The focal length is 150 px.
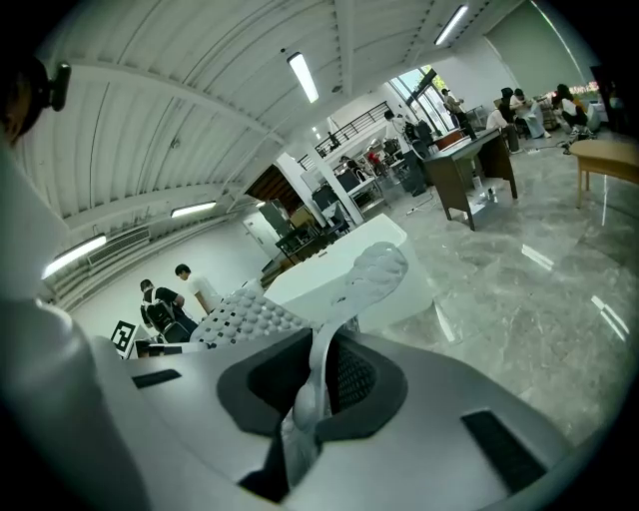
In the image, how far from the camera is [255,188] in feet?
14.852

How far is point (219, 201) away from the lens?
346.4cm

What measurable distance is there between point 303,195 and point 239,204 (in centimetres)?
239.6

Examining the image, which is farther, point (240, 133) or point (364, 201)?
point (364, 201)

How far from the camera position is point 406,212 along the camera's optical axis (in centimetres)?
249.9

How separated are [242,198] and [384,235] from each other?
500.5cm

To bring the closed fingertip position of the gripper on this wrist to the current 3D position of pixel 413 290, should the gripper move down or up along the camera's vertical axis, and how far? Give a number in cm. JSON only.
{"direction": "down", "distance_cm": 19.9}

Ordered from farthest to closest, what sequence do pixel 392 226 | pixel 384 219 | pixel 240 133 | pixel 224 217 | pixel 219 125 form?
1. pixel 224 217
2. pixel 240 133
3. pixel 219 125
4. pixel 384 219
5. pixel 392 226

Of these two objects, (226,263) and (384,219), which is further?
(226,263)

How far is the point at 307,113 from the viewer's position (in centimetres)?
282.1

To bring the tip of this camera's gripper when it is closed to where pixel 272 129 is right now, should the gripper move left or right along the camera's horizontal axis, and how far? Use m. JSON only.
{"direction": "left", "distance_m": 0.866}

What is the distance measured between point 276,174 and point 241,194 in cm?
126.0

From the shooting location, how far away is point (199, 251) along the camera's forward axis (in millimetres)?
3411

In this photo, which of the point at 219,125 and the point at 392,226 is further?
the point at 219,125

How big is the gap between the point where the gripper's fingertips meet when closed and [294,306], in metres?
1.049

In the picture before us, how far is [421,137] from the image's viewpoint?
245.0 centimetres

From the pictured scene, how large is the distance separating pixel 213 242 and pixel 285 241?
2.191 meters

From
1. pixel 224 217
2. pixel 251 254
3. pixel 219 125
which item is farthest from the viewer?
pixel 251 254

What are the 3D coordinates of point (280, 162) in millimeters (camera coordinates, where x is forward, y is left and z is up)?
(3844, 1027, 2549)

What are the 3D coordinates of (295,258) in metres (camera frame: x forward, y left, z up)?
(4.298, 0.614, -0.202)

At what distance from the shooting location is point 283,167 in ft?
12.706

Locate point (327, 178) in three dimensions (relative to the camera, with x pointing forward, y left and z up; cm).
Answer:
(346.1, -28.5, 180.9)

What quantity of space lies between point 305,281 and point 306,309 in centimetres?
22.2

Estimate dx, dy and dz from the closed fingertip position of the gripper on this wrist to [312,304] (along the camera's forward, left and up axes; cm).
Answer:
(92.5, 2.4, -32.2)

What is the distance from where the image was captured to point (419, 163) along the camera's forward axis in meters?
2.599

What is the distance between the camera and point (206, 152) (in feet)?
6.408

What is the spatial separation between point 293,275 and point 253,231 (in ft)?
14.585
